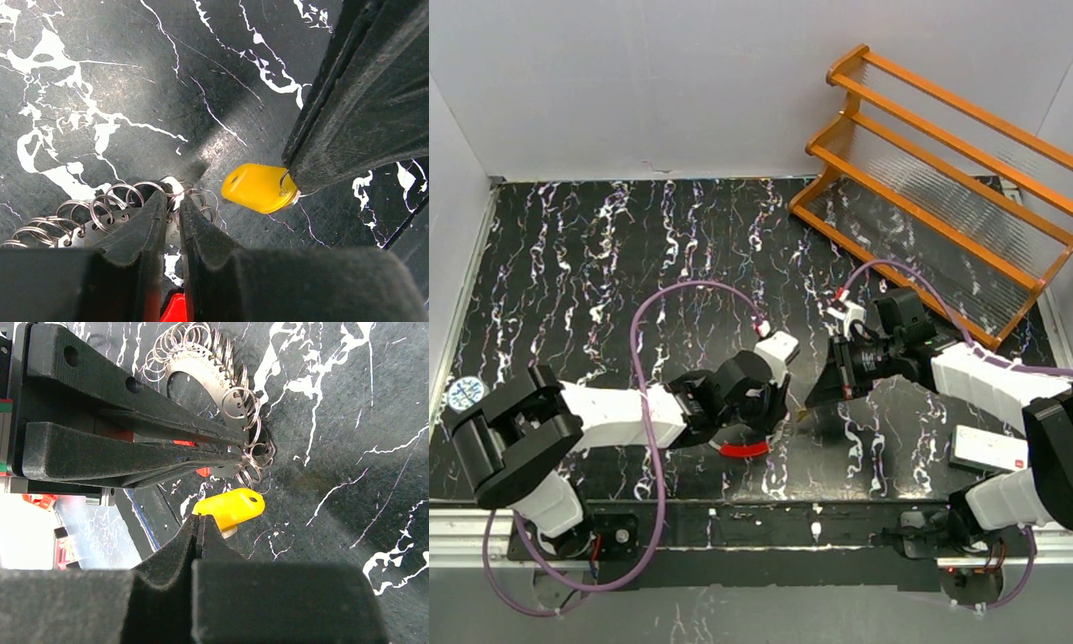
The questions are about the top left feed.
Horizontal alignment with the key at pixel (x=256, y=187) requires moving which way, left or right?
That's right.
